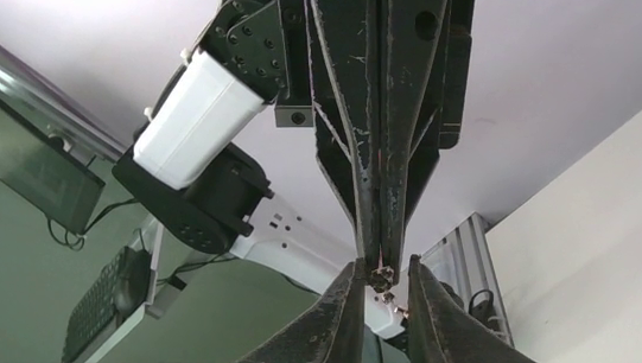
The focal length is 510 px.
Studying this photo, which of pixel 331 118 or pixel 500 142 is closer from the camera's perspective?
pixel 331 118

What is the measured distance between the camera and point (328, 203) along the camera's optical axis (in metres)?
0.867

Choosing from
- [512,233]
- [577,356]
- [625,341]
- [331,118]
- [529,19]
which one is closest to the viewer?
[331,118]

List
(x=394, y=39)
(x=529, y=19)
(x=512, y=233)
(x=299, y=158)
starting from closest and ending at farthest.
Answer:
1. (x=394, y=39)
2. (x=529, y=19)
3. (x=512, y=233)
4. (x=299, y=158)

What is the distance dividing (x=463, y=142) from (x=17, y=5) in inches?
26.03

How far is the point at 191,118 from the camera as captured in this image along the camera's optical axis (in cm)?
40.6

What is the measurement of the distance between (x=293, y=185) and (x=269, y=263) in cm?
34.0

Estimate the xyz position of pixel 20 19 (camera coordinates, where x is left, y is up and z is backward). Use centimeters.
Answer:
(41.3, 22.4, -78.8)

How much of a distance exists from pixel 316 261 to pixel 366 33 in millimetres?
387

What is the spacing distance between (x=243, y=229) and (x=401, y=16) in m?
0.371

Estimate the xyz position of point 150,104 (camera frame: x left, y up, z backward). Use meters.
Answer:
(0.256, 0.115, -0.830)

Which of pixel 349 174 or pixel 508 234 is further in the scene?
pixel 508 234

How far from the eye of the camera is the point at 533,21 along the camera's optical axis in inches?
26.93

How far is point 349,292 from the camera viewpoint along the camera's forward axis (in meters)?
0.114

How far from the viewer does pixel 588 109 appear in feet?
2.403

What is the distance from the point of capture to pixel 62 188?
0.810 metres

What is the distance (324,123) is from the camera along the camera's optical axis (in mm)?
211

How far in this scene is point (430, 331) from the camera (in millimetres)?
90

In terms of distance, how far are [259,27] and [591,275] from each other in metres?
0.469

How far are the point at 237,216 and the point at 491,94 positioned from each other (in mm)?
440

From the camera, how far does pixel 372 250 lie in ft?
0.511

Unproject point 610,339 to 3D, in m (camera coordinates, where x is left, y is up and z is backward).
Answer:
(-0.293, -0.160, -0.475)
